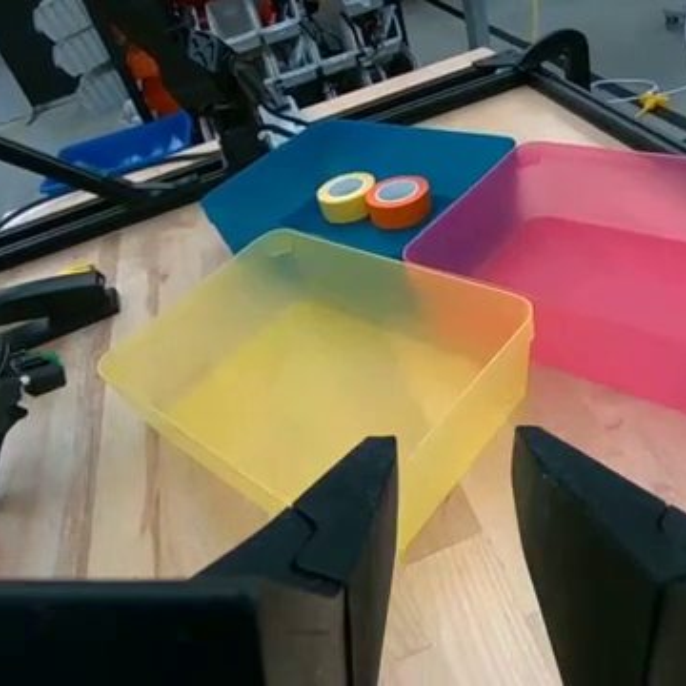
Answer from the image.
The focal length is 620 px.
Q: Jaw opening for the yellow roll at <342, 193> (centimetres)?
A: 4.9 cm
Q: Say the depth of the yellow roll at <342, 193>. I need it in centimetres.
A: 62.3 cm
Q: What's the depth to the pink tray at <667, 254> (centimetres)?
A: 47.8 cm
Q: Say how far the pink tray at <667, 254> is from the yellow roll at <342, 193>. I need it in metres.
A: 0.313 m
